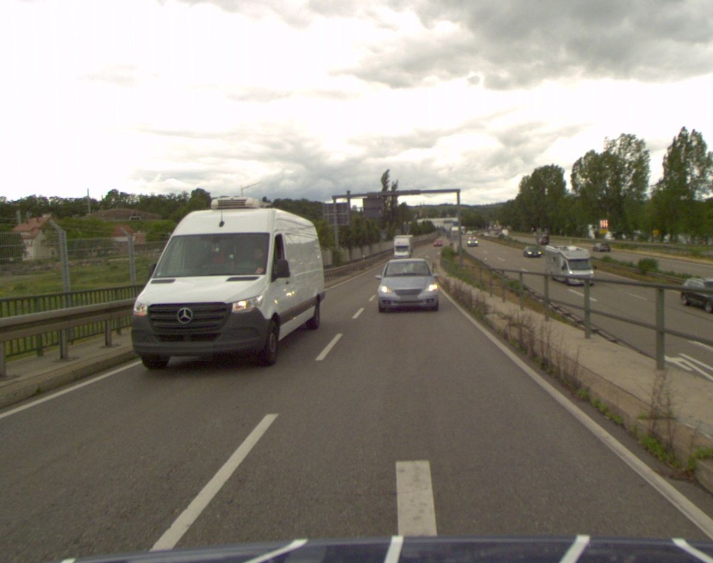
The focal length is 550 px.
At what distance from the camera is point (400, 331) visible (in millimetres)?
12065

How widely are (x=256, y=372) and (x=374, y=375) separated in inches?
77.2

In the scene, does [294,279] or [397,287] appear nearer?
[294,279]

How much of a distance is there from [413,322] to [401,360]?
464 centimetres

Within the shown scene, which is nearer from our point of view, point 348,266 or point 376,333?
point 376,333

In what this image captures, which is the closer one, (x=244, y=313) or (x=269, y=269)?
(x=244, y=313)

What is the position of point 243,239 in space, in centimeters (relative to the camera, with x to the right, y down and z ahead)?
(-182, -70, 920)

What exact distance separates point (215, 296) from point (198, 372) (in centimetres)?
161

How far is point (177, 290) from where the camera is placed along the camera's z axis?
8.39 m

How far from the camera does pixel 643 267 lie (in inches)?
1731

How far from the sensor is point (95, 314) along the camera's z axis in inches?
380

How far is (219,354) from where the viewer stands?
304 inches

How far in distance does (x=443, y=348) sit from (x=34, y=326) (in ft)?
20.6

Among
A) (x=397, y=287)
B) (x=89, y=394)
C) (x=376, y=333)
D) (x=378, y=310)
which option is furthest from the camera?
(x=378, y=310)

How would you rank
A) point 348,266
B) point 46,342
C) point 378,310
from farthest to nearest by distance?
point 348,266 > point 378,310 > point 46,342

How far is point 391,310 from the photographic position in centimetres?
1569

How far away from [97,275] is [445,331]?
23.8 feet

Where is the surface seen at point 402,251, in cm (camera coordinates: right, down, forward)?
(621, -395, 7128)

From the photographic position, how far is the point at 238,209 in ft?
32.5

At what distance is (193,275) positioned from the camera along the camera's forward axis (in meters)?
10.2

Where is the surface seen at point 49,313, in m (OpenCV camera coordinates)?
(-5.17, 0.51, 9.82)

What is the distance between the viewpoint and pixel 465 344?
10.1 meters

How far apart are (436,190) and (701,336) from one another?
1138 inches
